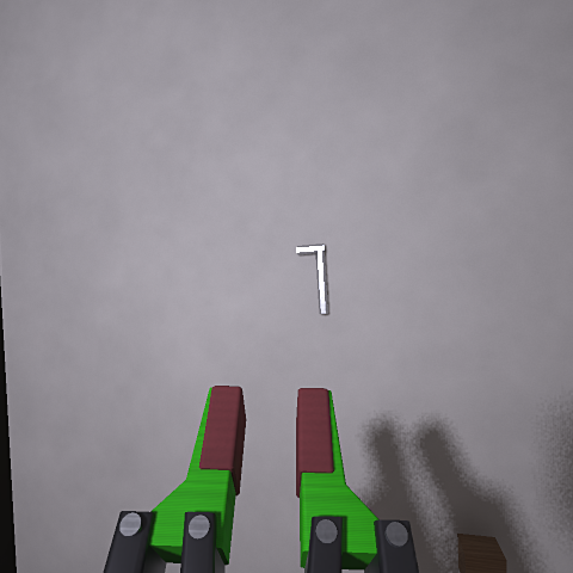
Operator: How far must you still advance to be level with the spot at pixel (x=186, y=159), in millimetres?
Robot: Estimated 219 mm.
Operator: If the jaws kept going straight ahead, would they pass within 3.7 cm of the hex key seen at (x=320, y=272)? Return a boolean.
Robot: False
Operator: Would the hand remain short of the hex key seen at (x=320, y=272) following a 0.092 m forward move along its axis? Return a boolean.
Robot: True
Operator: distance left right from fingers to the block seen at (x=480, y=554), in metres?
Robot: Close to 0.121 m to the right.
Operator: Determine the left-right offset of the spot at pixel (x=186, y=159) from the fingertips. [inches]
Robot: About 2.9 in to the left, I think.
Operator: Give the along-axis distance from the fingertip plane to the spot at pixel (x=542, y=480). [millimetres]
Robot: Approx. 34 mm.
